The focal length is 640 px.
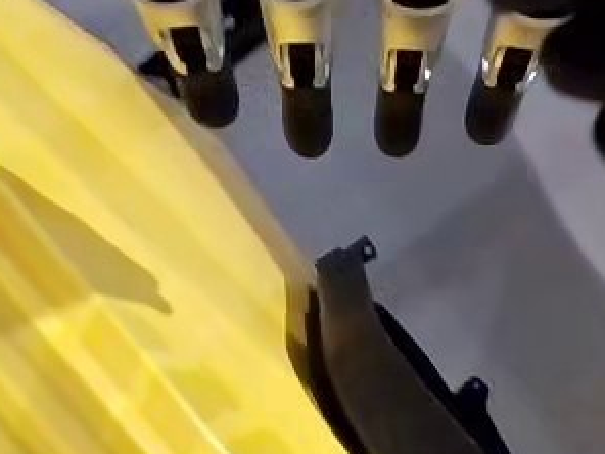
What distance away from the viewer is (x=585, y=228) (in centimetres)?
73.1

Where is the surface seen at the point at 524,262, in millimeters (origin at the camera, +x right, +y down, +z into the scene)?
(264, 42, 747)

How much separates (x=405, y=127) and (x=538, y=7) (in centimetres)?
13.4

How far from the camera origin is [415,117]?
0.193 m

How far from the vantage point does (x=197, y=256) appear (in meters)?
0.200

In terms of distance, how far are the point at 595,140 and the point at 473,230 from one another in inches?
27.73

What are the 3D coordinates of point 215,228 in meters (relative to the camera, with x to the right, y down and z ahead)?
(-0.034, 0.001, 0.255)

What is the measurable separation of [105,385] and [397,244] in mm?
687

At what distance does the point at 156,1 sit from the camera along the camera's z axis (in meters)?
0.133

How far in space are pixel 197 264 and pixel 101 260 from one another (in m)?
0.073

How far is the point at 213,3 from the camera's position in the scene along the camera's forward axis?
146 millimetres

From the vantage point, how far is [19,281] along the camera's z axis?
0.101m

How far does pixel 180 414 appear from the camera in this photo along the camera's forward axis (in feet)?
0.340

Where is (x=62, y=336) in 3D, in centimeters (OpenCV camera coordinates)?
(-3.7, 1.7, 10.0)

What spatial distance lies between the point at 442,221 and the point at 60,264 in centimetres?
68.9

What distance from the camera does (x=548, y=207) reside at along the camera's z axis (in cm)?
73.8

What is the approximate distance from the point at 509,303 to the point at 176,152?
0.562 m

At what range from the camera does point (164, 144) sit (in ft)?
0.962
